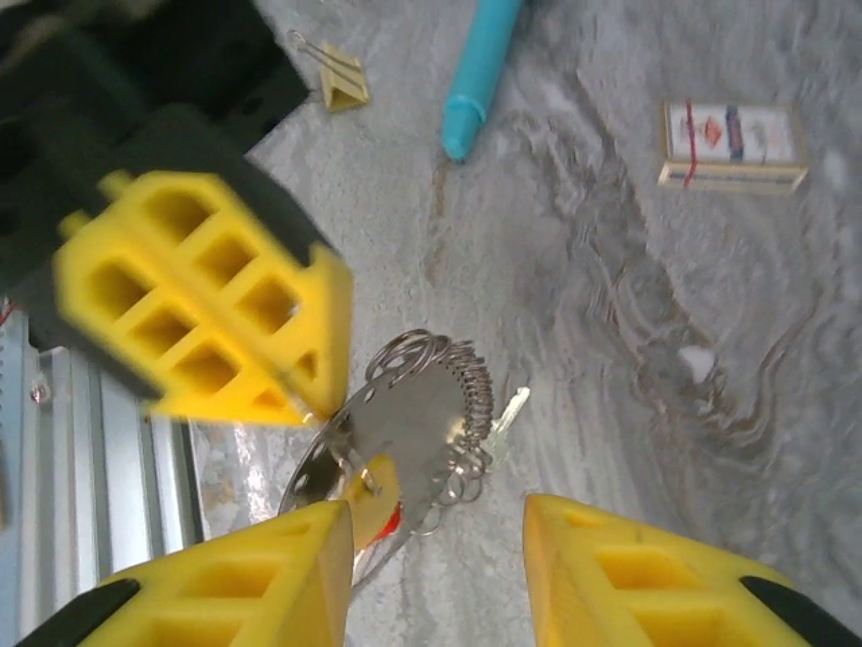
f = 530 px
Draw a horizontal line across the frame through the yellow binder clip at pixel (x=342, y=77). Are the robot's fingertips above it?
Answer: No.
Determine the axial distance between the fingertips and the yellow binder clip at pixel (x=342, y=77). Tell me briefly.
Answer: Looks like 0.384 m.
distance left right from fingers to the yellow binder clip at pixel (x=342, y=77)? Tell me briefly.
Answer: Roughly 0.070 m to the left.
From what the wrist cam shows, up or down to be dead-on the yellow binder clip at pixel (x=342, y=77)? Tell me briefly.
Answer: Should be up.
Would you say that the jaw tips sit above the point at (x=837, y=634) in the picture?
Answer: Yes.
